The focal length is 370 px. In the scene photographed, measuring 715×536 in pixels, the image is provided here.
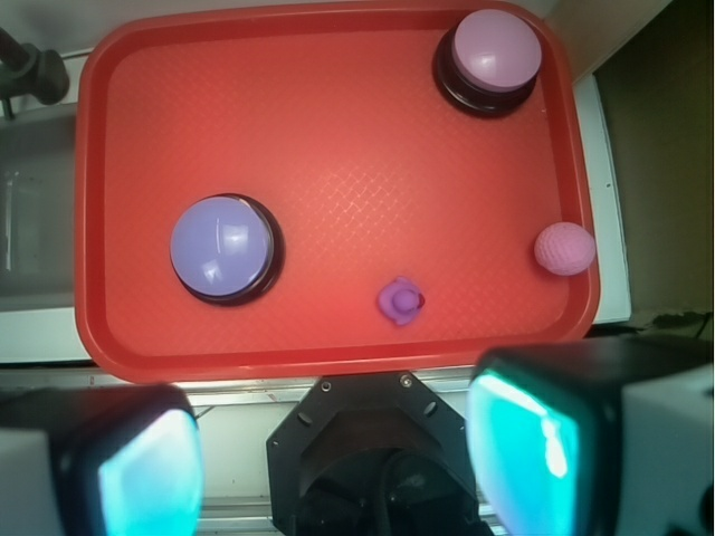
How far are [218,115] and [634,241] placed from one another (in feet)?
1.178

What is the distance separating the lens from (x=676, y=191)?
24.7cm

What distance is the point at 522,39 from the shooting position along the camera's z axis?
26.7 cm

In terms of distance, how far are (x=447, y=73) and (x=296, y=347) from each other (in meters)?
0.248

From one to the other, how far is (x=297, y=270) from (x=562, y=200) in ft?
0.729

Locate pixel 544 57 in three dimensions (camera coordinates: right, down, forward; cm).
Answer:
(17.5, -18.4, 29.7)

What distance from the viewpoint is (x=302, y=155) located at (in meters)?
0.295

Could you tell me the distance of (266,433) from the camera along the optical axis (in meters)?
0.281

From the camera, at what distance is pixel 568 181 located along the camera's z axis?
11.34 inches

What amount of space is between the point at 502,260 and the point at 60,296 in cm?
35.6

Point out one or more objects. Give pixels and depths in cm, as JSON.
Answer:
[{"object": "tray", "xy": [334, 145], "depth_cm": 29.6}, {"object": "lavender-blue button", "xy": [221, 245], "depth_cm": 24.9}, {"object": "ball", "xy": [565, 247], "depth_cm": 25.6}, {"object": "small purple duck", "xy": [400, 299], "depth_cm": 26.4}]

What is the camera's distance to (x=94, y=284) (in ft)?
0.907

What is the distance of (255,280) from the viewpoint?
0.259 m

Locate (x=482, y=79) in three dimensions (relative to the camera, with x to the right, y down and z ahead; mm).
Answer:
(108, -147, 271)

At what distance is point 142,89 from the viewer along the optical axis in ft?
0.973
